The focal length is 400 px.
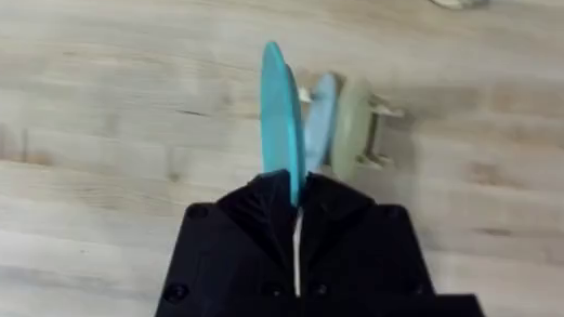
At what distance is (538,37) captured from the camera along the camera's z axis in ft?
1.538

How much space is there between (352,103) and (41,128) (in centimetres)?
40.0

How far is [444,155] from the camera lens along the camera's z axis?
1.586 feet

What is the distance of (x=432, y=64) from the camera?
47.9 cm

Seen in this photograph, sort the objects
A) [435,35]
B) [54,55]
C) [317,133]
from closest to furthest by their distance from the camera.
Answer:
[317,133], [435,35], [54,55]

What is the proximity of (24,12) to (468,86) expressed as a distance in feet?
1.856

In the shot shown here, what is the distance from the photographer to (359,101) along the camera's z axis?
40.2 cm

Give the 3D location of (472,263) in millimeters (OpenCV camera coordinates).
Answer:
(237, 131, 489)

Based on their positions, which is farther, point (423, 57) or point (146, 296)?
point (146, 296)

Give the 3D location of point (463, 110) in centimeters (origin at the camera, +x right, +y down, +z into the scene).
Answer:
(22.3, -5.9, 47.9)

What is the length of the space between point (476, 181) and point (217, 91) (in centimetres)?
34.1

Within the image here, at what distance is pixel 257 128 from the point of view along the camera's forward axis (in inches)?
19.56

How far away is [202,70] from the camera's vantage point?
499 millimetres

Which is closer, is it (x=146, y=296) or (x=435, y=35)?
(x=435, y=35)

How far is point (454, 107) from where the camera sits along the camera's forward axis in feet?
1.573

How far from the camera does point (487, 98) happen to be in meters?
0.476
